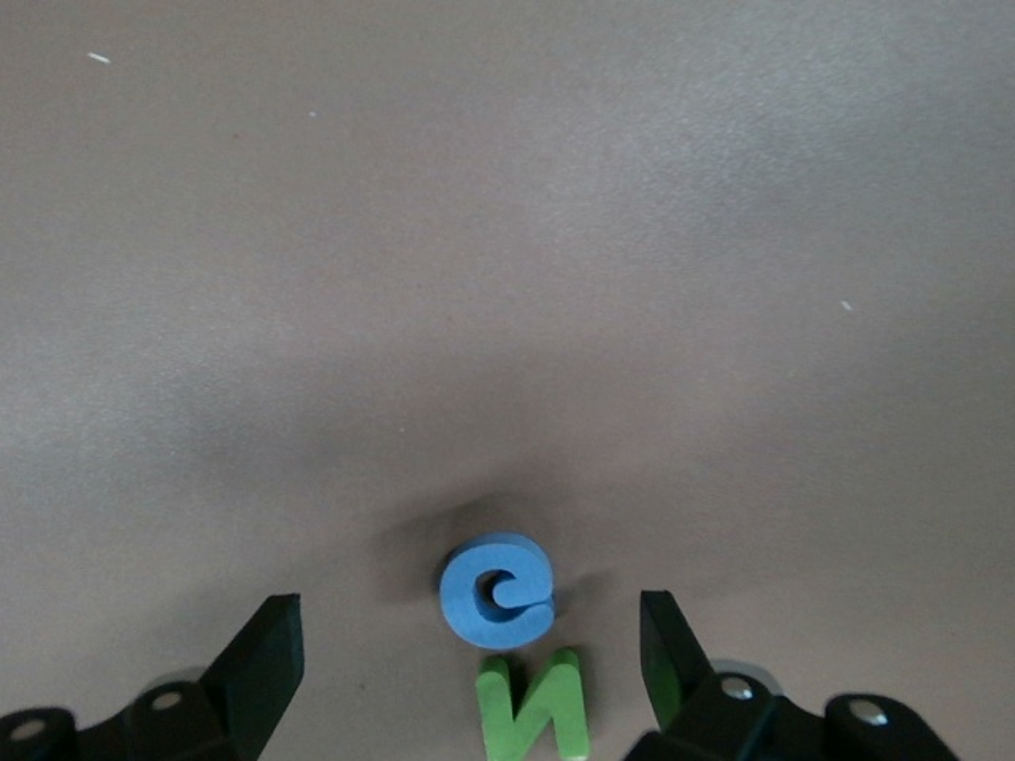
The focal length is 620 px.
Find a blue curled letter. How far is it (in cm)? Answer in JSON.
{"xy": [516, 619], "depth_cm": 16.9}
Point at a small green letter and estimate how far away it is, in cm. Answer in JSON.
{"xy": [555, 698], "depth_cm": 17.2}
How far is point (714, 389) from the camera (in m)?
0.166
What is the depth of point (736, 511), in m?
0.170
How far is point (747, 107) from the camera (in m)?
0.155
